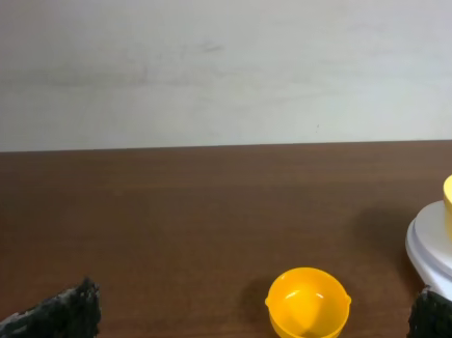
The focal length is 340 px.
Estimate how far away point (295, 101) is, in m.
0.587
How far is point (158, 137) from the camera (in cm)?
60.7
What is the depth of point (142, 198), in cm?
46.3
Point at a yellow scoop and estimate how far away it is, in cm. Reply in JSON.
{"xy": [309, 300], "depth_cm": 29.1}
